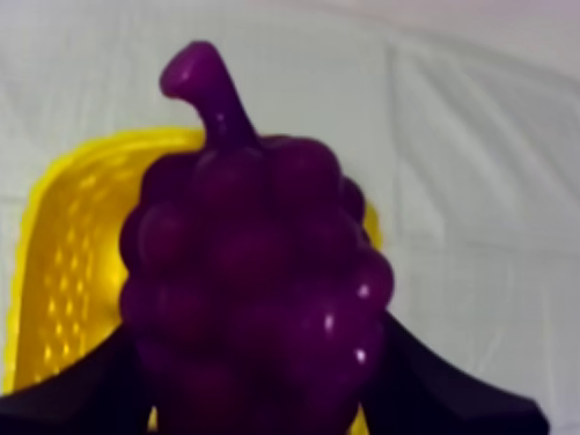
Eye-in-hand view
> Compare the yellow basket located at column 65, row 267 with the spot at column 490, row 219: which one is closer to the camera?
the yellow basket located at column 65, row 267
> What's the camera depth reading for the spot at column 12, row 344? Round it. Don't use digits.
seventeen centimetres
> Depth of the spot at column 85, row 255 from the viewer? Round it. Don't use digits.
twenty-five centimetres
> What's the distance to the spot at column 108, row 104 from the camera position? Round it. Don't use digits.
thirty-one centimetres
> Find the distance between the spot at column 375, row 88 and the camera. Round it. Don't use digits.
thirty-six centimetres
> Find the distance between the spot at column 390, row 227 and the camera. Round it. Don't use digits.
thirty-four centimetres
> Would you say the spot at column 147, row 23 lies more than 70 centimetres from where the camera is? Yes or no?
no
